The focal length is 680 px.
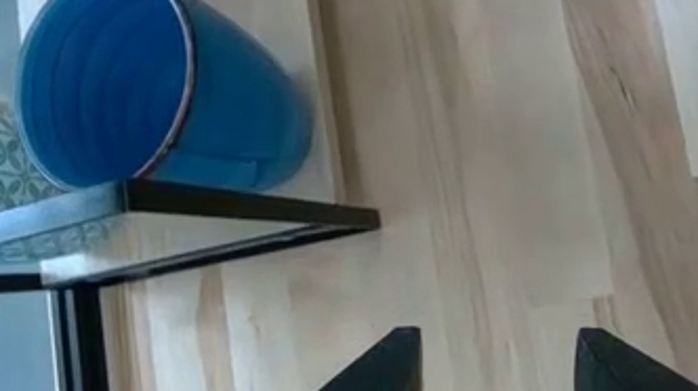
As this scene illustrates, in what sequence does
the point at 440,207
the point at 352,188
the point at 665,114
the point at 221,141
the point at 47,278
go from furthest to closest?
the point at 47,278
the point at 352,188
the point at 440,207
the point at 665,114
the point at 221,141

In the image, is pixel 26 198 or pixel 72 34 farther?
pixel 26 198

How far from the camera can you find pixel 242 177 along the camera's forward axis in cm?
30.0

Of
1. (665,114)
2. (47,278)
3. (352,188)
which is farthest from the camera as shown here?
(47,278)

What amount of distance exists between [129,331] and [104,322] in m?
0.021

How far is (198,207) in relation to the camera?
23.8cm

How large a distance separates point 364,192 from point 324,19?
103 millimetres

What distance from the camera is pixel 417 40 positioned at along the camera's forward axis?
0.371 meters

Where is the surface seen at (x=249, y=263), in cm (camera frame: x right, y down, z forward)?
(-5.6, 4.0, 40.5)

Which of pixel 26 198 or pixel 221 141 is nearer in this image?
pixel 221 141

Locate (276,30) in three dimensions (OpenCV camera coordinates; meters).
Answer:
(-0.035, -0.083, 0.359)

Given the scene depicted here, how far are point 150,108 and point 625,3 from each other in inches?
9.00

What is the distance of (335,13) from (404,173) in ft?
0.338

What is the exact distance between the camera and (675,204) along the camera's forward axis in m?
0.298

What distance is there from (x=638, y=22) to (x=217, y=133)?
0.665ft

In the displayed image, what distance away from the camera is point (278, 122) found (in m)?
0.311

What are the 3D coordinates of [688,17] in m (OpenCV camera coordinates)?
(0.159, -0.084, 0.306)

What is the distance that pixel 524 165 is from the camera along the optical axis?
0.335 metres

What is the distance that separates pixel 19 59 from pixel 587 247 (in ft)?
0.830

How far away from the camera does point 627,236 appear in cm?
30.6

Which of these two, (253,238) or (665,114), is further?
(253,238)

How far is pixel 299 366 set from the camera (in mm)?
381

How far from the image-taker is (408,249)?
35.9 cm
